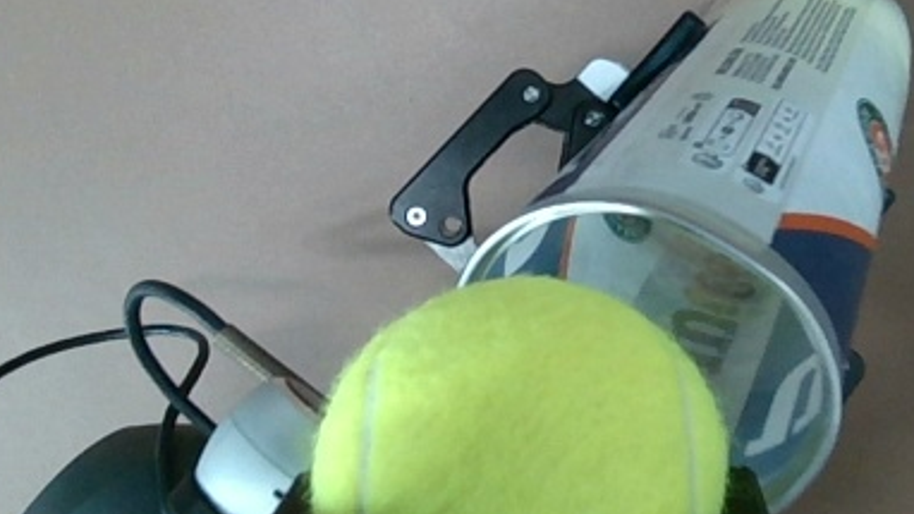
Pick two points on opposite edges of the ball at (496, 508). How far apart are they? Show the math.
True span ≈ 5.9 cm
Edge pixels: (309, 508), (723, 508)
Span in the image = 723 − 309 = 414 px
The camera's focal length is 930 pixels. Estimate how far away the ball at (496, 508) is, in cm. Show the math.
Distance from the camera = focal length × true span / span in the image = 930 × 5.9 / 414 = 13.3 cm
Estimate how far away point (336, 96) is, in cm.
45.9
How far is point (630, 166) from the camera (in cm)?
18.5
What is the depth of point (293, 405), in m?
0.294
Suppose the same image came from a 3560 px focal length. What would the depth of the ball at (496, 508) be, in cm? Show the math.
Distance from the camera = focal length × true span / span in the image = 3560 × 5.9 / 414 = 50.7 cm
